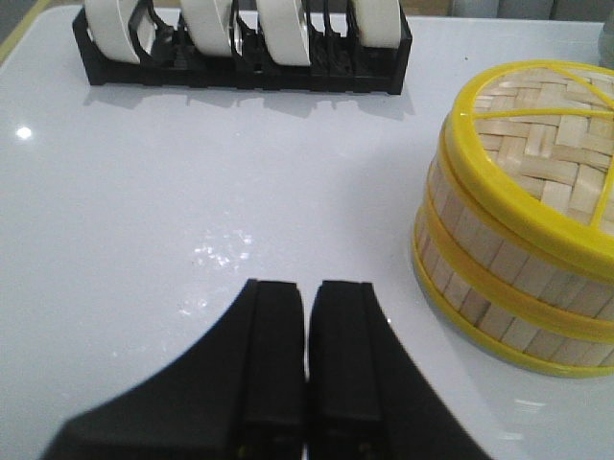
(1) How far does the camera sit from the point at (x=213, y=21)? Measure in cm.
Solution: About 56.7 cm
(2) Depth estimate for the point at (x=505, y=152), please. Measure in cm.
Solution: About 31.4 cm
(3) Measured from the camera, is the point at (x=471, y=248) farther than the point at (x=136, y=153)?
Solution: No
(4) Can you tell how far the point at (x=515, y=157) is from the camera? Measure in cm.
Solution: About 31.0 cm
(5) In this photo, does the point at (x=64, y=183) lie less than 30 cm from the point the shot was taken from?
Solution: No
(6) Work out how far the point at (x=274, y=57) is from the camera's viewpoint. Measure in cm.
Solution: About 59.4 cm
